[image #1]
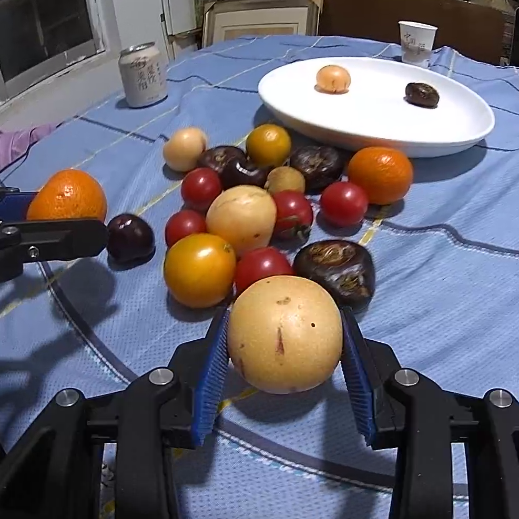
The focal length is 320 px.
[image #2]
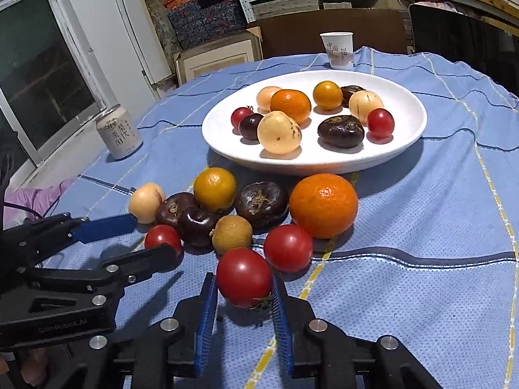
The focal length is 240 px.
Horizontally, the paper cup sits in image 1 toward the right.
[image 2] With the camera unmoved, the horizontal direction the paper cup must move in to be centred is left.
